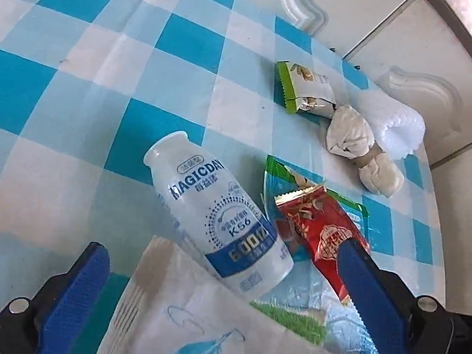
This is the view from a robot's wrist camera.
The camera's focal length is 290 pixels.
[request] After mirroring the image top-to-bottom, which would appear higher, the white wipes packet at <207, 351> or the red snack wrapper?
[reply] the white wipes packet
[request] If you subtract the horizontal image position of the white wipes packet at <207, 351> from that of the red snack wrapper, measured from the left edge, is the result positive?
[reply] yes
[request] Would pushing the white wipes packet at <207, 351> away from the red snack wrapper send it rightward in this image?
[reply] no
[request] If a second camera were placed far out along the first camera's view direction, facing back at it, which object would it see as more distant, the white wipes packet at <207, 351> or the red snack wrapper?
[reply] the white wipes packet
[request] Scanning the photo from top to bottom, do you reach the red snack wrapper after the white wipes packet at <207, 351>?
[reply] no
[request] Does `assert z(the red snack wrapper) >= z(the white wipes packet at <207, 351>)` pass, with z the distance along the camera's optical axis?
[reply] yes
